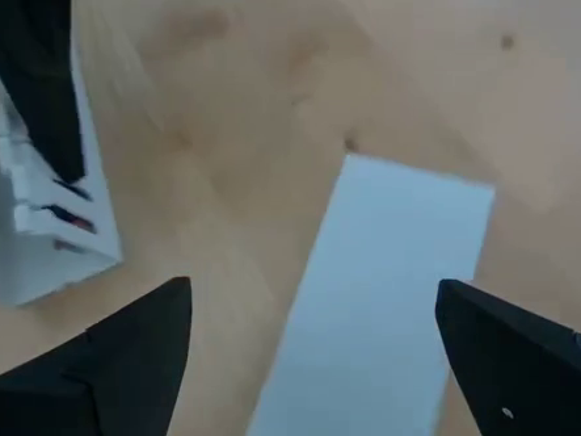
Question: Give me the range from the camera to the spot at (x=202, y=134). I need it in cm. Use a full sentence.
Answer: The spot at (x=202, y=134) has a depth from the camera of 18.3 centimetres.

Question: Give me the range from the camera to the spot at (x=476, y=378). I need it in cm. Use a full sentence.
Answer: The spot at (x=476, y=378) has a depth from the camera of 8.7 centimetres.

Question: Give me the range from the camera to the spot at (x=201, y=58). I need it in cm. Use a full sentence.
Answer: The spot at (x=201, y=58) has a depth from the camera of 19.8 centimetres.

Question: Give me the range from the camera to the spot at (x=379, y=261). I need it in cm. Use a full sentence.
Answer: The spot at (x=379, y=261) has a depth from the camera of 15.3 centimetres.

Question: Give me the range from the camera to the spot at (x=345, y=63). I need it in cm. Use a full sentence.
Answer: The spot at (x=345, y=63) has a depth from the camera of 18.3 centimetres.

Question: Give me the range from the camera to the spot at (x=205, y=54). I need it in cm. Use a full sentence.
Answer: The spot at (x=205, y=54) has a depth from the camera of 19.8 centimetres.

